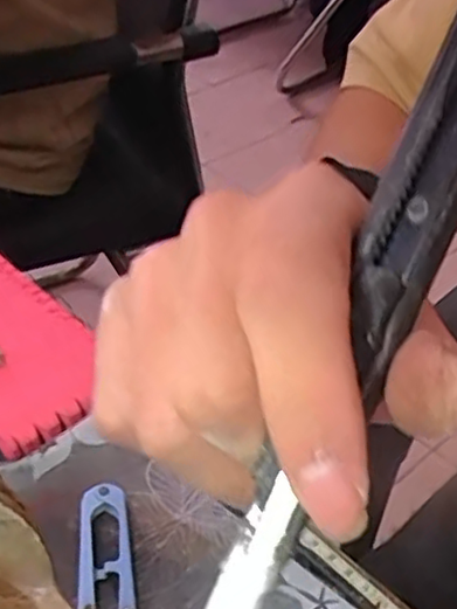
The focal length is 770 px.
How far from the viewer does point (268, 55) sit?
1984 mm

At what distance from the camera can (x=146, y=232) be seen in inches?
39.46

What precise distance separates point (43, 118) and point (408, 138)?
0.722 meters

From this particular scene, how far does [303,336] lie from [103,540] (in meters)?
0.229

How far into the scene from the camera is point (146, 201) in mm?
988

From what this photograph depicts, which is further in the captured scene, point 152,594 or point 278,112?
point 278,112

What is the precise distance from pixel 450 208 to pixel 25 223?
76.1 cm

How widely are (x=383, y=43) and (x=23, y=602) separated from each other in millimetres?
335

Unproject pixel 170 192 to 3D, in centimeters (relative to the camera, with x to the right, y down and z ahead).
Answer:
(-7.4, -14.2, 102.8)

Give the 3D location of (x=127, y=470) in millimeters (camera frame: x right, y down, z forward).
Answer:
(-46, 77, 355)

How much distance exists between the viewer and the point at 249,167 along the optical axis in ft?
6.067

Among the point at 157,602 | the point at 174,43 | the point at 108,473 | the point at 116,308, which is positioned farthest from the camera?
the point at 174,43

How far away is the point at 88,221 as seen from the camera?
36.49 inches

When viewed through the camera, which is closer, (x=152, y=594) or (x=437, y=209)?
(x=437, y=209)

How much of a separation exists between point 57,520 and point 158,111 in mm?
706

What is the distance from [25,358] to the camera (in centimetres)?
39.4

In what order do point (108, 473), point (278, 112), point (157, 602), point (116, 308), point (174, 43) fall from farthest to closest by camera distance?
1. point (278, 112)
2. point (174, 43)
3. point (108, 473)
4. point (157, 602)
5. point (116, 308)

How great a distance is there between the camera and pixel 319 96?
79.06 inches

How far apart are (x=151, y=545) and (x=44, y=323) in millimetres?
145

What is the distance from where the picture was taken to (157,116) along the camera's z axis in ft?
3.174

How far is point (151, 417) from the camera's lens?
0.161 m

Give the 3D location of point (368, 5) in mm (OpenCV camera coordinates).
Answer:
(334, -702, 1896)

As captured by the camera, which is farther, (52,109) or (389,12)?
(52,109)
